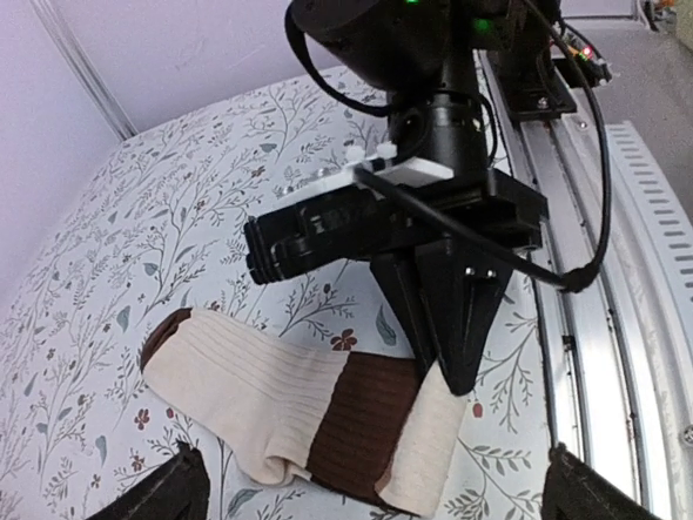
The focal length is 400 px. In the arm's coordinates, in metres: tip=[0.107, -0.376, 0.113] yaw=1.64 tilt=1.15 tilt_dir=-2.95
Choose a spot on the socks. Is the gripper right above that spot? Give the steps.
Socks: at (282, 399)
Where the gripper would land: (425, 511)
Error right in the picture ≈ -0.087 m
Error up in the picture ≈ 0.072 m
Picture right, in the arm's axes = (cos(yaw), sin(yaw)) = (cos(1.64), sin(1.64)) = (-0.069, 0.998)
Picture up, in the arm's axes = (-sin(yaw), cos(yaw)) = (-0.998, -0.069)
Move = error right * picture right + error up * picture up = -0.087 * (-0.069, 0.998) + 0.072 * (-0.998, -0.069) = (-0.066, -0.092) m
Goal = tip + move = (0.107, -0.376) + (-0.066, -0.092) = (0.041, -0.468) m
Length of the move = sqrt((-0.066)^2 + (-0.092)^2) = 0.113 m
Lined up (within 0.02 m)? 0.113 >= 0.02, so no
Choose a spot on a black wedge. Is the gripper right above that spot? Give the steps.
Black wedge: at (452, 340)
Where the gripper would land: (425, 511)
Error right in the picture ≈ 0.021 m
Error up in the picture ≈ 0.076 m
Picture right, in the arm's axes = (cos(yaw), sin(yaw)) = (cos(1.64), sin(1.64)) = (-0.069, 0.998)
Picture up, in the arm's axes = (-sin(yaw), cos(yaw)) = (-0.998, -0.069)
Move = error right * picture right + error up * picture up = 0.021 * (-0.069, 0.998) + 0.076 * (-0.998, -0.069) = (-0.077, 0.016) m
Goal = tip + move = (0.107, -0.376) + (-0.077, 0.016) = (0.030, -0.360) m
Length of the move = sqrt((-0.077)^2 + 0.016^2) = 0.079 m
Lined up (within 0.02 m)? 0.079 >= 0.02, so no
